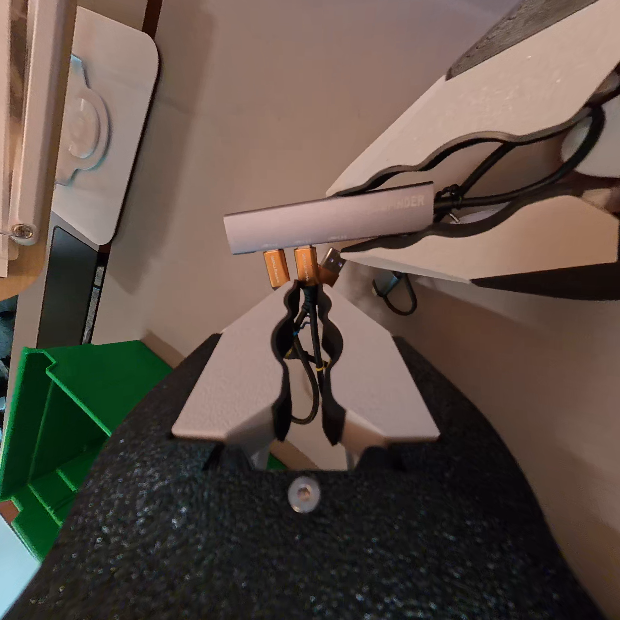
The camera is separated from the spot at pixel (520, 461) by 194 mm.
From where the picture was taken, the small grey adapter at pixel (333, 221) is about 130 mm away.
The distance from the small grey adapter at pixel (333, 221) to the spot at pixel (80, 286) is 389 mm.
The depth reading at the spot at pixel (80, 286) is 353 mm.
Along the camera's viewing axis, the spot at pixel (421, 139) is 99 mm out.
